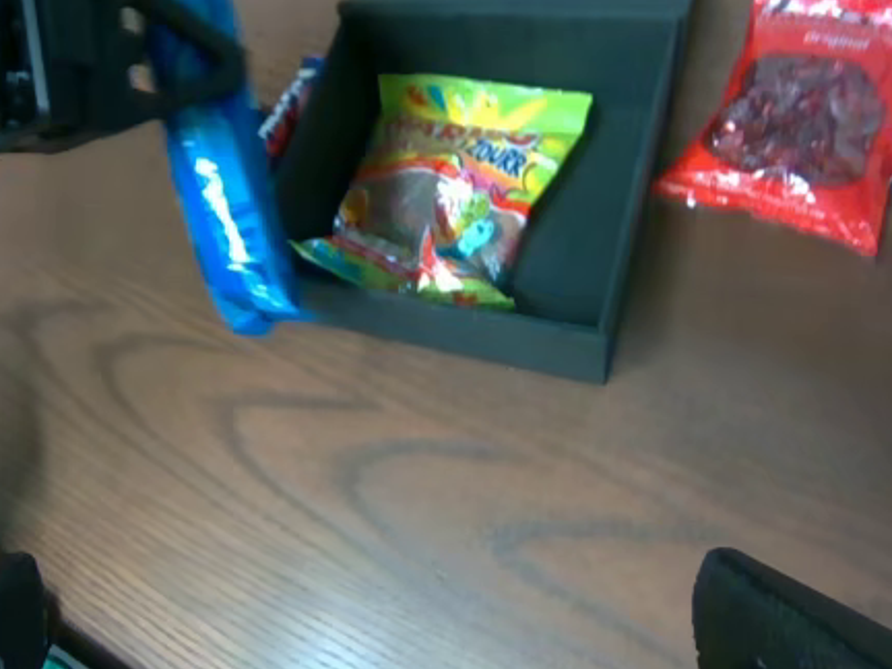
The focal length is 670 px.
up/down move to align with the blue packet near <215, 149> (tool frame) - up 0.03m
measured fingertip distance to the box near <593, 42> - 0.37m
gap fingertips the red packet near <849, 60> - 0.42m
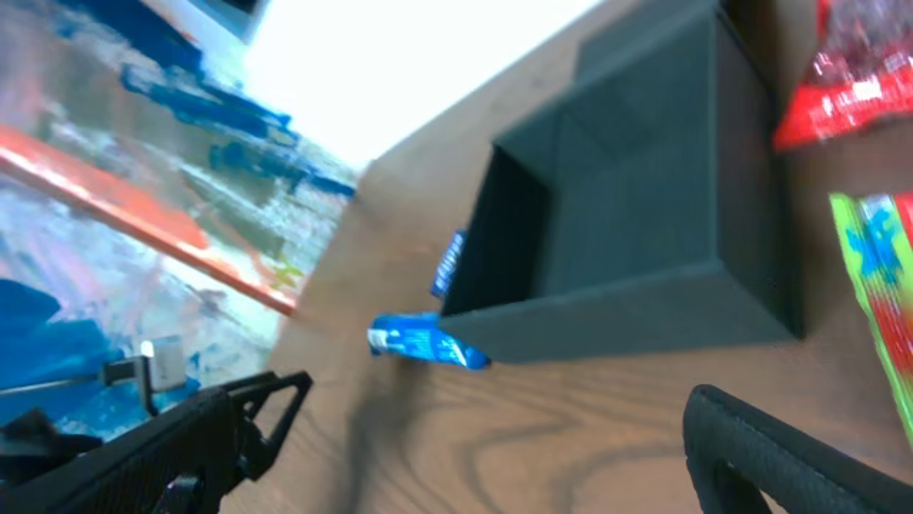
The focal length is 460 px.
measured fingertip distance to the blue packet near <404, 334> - 0.36m
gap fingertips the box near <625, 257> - 0.27m
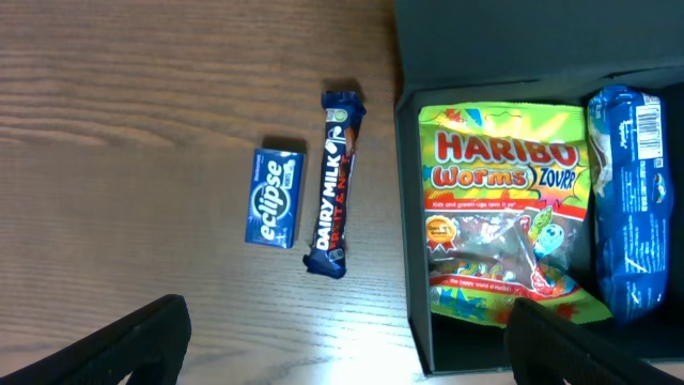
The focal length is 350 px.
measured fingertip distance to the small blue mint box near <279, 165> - 0.19m
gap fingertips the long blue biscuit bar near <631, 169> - 0.25m
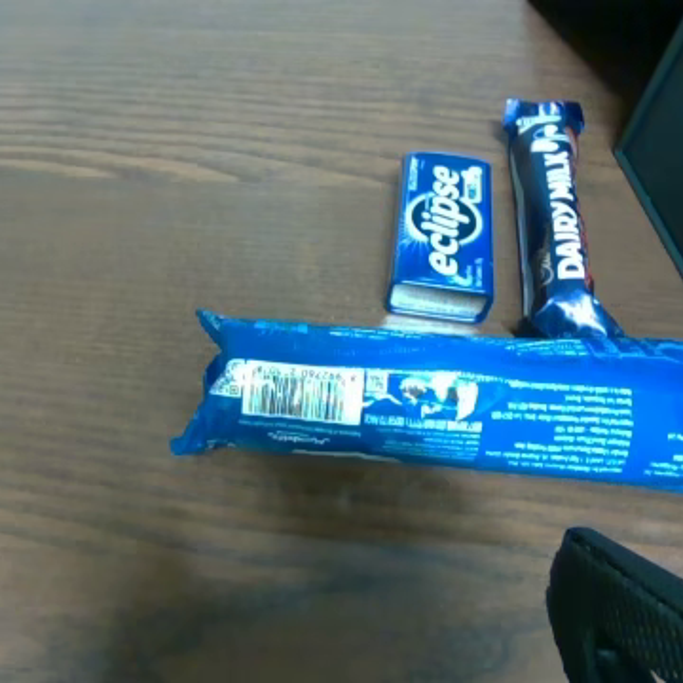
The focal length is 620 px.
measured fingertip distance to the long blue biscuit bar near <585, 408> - 0.13m
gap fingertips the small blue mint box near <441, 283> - 0.16m
